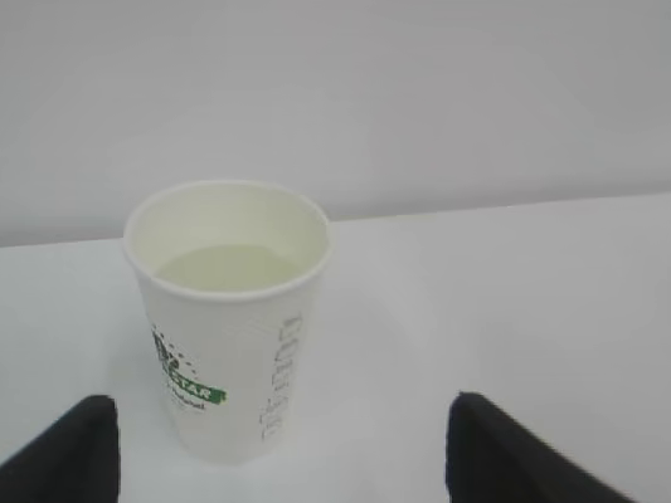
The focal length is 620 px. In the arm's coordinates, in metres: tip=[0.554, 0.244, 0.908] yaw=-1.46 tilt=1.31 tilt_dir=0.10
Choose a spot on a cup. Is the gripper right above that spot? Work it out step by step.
Cup: at (228, 360)
Spot straight below the gripper: below the picture
Offset right in the picture ≈ -0.015 m
Offset up in the picture ≈ 0.101 m
Picture right, in the arm's axes = (cos(yaw), sin(yaw)) = (cos(-1.46), sin(-1.46)) = (0.111, -0.994)
Picture up, in the arm's axes = (-sin(yaw), cos(yaw)) = (0.994, 0.111)
Move = offset right × picture right + offset up × picture up = -0.015 × (0.111, -0.994) + 0.101 × (0.994, 0.111) = (0.099, 0.026) m
Target = tip + move = (0.554, 0.244) + (0.099, 0.026) = (0.653, 0.270) m
Distance to move = √(0.099² + 0.026²) = 0.102 m
Lined up (within 0.02 m)? 0.102 ≥ 0.02, so no
